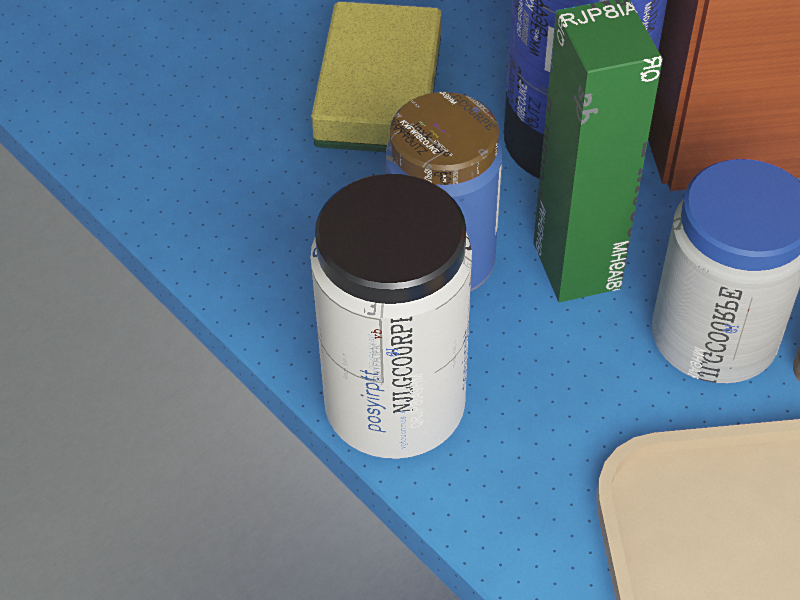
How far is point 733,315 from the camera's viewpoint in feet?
2.443

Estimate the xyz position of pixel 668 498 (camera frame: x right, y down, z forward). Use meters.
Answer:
(0.141, 0.104, 0.753)

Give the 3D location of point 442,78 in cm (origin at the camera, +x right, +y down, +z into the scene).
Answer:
(2.8, -14.7, 95.1)

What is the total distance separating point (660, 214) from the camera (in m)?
0.877

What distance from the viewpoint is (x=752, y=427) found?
0.768 m

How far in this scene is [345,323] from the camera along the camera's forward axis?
682mm

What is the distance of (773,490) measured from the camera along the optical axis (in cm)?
75.5

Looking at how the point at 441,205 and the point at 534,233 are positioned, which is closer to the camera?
the point at 441,205

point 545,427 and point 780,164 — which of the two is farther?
point 780,164

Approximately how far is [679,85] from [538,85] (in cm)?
8.1

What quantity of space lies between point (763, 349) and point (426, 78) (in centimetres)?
28.0

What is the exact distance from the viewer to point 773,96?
832mm

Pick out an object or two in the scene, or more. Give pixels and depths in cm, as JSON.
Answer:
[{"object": "sponge", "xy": [373, 72], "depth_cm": 91.5}, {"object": "box", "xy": [594, 145], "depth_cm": 73.4}]

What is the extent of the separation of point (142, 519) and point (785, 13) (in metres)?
1.220

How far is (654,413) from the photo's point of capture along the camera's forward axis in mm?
789

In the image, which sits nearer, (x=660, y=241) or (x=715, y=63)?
(x=715, y=63)

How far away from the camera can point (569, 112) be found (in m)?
0.733

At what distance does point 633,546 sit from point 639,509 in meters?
0.022
